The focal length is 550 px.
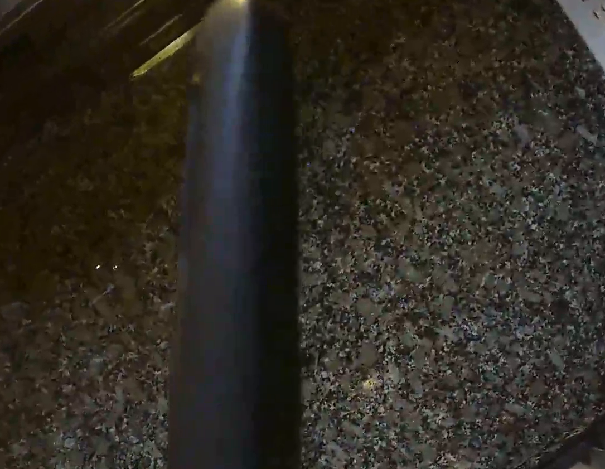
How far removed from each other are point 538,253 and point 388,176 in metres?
0.164

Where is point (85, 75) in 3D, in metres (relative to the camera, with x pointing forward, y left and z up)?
(0.495, 0.194, 0.150)

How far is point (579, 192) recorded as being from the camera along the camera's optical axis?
0.547 metres

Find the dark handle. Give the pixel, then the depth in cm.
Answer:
(237, 299), 8.3 cm

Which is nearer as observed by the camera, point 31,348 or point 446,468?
point 31,348

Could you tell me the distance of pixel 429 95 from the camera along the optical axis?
0.534 metres

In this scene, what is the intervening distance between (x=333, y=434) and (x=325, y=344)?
0.290 ft

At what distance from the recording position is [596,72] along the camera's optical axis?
0.557 m

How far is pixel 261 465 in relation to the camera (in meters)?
0.078

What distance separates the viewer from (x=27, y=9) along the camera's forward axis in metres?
0.451

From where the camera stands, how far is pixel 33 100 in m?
0.488

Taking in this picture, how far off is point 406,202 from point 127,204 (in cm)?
25.7

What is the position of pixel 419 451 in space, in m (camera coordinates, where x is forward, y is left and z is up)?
(0.513, -0.119, -0.207)

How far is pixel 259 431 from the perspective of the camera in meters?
0.078

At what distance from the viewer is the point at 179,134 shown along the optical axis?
50.5 centimetres

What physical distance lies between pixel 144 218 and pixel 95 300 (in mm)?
88

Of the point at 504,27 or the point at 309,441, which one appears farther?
the point at 504,27

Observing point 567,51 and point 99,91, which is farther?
point 567,51
